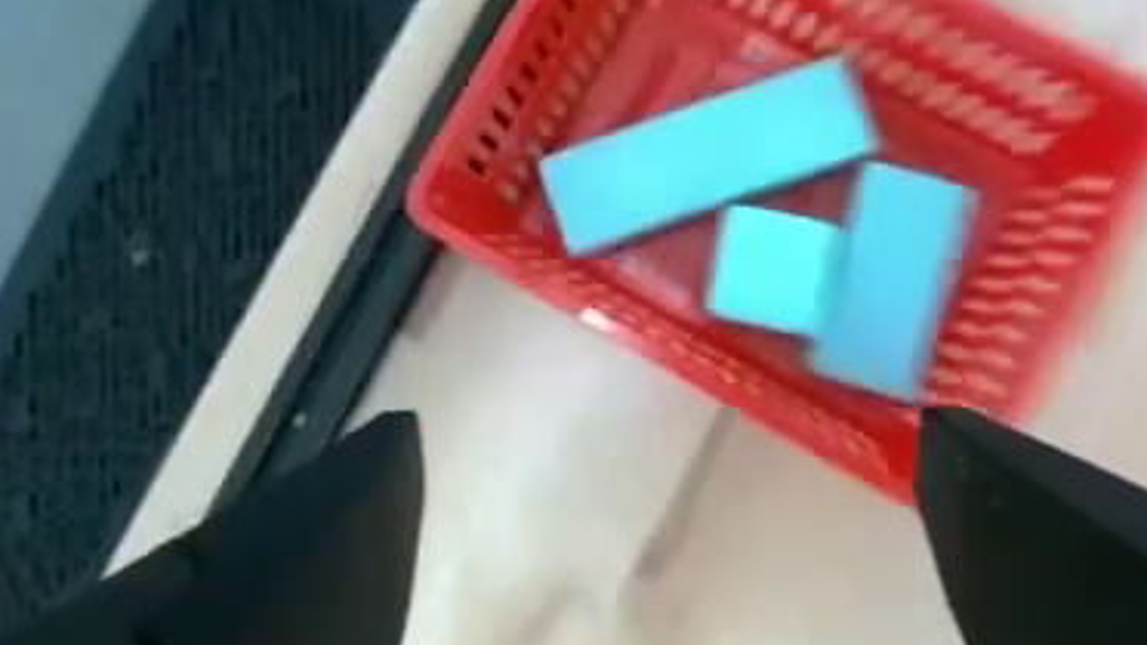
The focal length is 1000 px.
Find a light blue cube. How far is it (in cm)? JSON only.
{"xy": [775, 245], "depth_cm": 26.0}
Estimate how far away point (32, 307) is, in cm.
70.6
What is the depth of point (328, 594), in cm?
7.7
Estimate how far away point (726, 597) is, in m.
0.284
